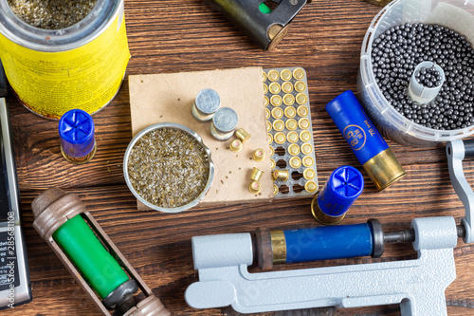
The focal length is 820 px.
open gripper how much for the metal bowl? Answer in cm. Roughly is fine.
approx. 5 centimeters
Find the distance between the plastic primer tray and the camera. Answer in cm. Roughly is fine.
approx. 46 centimeters
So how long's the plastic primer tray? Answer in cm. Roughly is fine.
approx. 7 centimeters
